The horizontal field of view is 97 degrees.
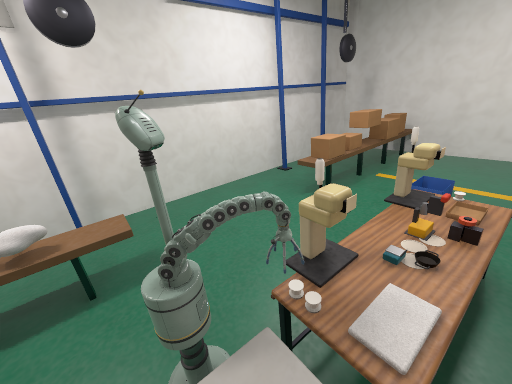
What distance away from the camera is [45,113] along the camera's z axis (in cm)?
346.7

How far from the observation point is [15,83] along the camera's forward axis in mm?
2946

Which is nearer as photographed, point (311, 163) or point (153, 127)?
point (153, 127)

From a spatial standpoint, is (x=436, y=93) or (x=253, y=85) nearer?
(x=253, y=85)

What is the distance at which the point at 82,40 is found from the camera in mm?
2611

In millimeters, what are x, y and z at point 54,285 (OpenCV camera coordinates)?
(-2495, 1158, 2805)

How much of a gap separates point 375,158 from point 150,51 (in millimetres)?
6122

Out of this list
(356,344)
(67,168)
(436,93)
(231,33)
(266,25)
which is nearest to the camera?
(356,344)

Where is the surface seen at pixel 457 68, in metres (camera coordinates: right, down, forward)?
(4.916, -3.013, 5.527)

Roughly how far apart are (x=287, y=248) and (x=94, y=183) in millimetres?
3592

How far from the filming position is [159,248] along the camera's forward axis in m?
3.339

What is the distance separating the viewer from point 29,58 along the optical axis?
3233 mm

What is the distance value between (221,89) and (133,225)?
3.312 metres

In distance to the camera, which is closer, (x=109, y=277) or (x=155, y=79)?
(x=109, y=277)

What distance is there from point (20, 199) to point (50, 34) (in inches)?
100.94

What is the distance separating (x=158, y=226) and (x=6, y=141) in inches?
95.81

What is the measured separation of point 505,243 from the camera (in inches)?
107.75

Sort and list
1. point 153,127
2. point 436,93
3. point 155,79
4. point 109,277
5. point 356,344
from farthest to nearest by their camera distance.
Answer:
point 436,93
point 155,79
point 109,277
point 356,344
point 153,127

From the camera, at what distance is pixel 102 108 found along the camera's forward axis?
3877mm

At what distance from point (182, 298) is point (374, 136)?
611.4 centimetres

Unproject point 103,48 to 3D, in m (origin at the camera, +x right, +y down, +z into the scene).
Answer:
(-2.488, -2.342, 3.697)

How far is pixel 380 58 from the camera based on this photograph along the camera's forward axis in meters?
6.748

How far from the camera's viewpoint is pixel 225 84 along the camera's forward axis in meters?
5.127
